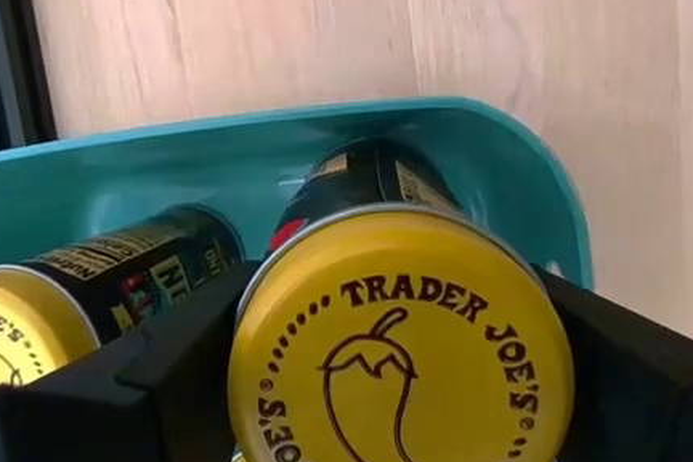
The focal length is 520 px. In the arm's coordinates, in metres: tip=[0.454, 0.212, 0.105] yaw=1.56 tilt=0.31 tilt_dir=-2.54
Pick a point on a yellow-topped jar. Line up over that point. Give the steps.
Yellow-topped jar: pixel (395, 345)
Where the gripper would land: (387, 287)
Offset right in the image ~ 0.005 m
Offset up in the image ~ 0.004 m
Image right, in the arm's axes = (cos(yaw), sin(yaw)) = (cos(1.56), sin(1.56)) = (0.011, 1.000)
Image up, in the arm's axes = (-sin(yaw), cos(yaw)) = (-1.000, 0.011)
Move = offset right * image right + offset up * image up = 0.005 * (0.011, 1.000) + 0.004 * (-1.000, 0.011) = (-0.004, 0.005) m
Target = tip + move = (0.454, 0.212) + (-0.004, 0.005) = (0.450, 0.217) m
Distance to move = sqrt((-0.004)**2 + 0.005**2) = 0.006 m
Lined up already (within 0.02 m)? 0.006 < 0.02, so yes
